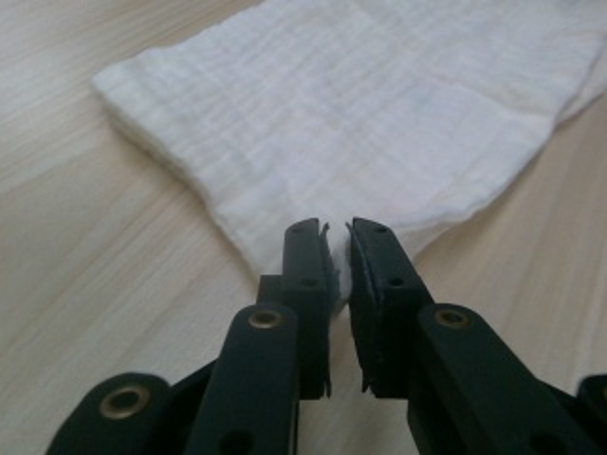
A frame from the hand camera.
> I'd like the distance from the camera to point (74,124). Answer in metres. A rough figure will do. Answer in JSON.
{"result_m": 0.16}
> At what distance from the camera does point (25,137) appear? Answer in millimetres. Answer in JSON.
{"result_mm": 151}
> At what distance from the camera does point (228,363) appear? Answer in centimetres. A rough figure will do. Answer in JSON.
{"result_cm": 6}
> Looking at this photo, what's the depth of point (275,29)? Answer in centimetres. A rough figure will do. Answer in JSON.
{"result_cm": 19}
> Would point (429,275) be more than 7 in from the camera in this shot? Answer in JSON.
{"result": false}
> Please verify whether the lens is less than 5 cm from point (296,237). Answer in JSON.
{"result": false}
